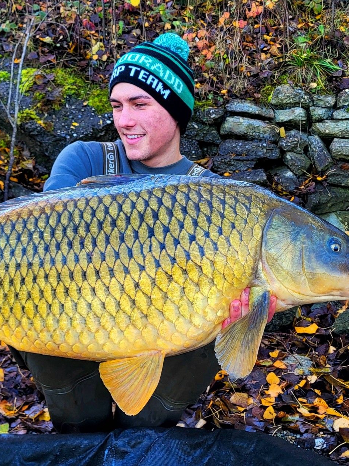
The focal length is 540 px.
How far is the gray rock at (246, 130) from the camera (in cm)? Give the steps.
Edge pixels: (221, 124), (279, 135)
True size ≈ 36.4 cm
Apparent size = sqrt((279 - 221)^2 + (135 - 124)^2) = 59 px
Depth = focal length * true size / apparent size = 540 * 36.4 / 59 = 333.2 cm
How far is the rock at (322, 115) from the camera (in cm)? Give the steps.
Edge pixels: (309, 113), (332, 113)
True size ≈ 13.9 cm
Apparent size = 332 - 309 = 23 px
Depth = focal length * true size / apparent size = 540 * 13.9 / 23 = 326.3 cm
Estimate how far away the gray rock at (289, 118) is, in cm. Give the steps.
Edge pixels: (274, 116), (308, 118)
True size ≈ 20.9 cm
Apparent size = sqrt((308 - 274)^2 + (118 - 116)^2) = 34 px
Depth = focal length * true size / apparent size = 540 * 20.9 / 34 = 331.9 cm
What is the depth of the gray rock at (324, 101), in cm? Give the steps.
Edge pixels: (313, 101), (336, 101)
True size ≈ 14.3 cm
Apparent size = 336 - 313 = 23 px
Depth = focal length * true size / apparent size = 540 * 14.3 / 23 = 335.7 cm
